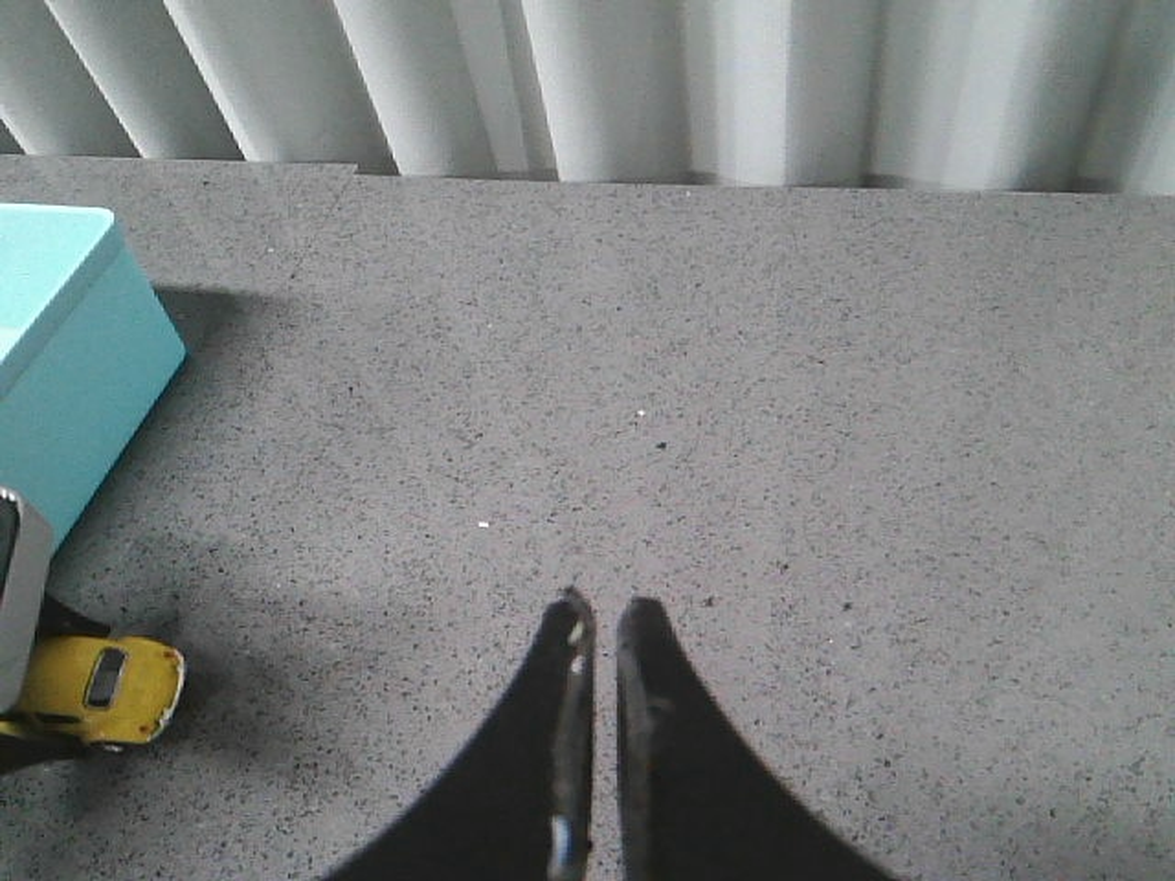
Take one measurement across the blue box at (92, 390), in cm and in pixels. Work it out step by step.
Actual size ~ 15.5 cm
Edges: (92, 208), (92, 494)
Size in pixels = 494 - 208 = 286 px
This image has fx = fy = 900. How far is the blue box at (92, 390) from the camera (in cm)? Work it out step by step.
Depth = focal length * actual size / size in pixels = 900 * 15.5 / 286 = 48.8 cm
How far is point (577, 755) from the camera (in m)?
0.08
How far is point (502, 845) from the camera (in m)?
0.07
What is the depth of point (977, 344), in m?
0.47
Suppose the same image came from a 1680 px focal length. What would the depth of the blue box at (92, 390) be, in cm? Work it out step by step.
Depth = focal length * actual size / size in pixels = 1680 * 15.5 / 286 = 91.0 cm
